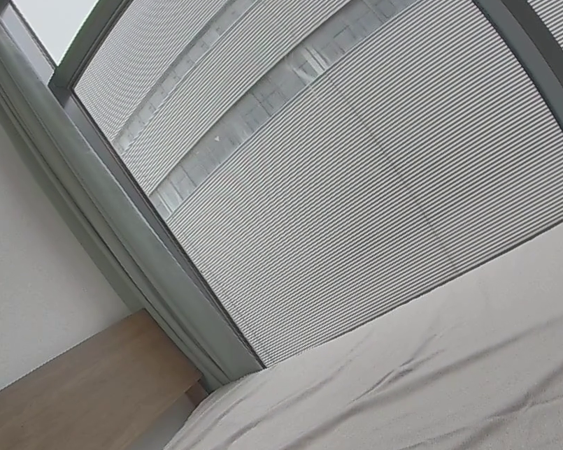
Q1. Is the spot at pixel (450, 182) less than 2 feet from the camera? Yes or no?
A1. No

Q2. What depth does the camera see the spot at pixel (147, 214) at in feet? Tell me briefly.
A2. Maybe 4.9 feet.

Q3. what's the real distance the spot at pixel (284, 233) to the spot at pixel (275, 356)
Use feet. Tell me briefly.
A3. My estimate is 1.6 feet.

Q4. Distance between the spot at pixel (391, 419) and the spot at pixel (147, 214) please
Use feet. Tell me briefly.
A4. About 4.2 feet, straight-line.

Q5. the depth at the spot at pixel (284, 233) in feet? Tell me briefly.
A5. It's roughly 4.3 feet from the lens.

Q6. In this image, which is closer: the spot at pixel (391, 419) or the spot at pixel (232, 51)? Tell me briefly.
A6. I'd say the spot at pixel (391, 419).

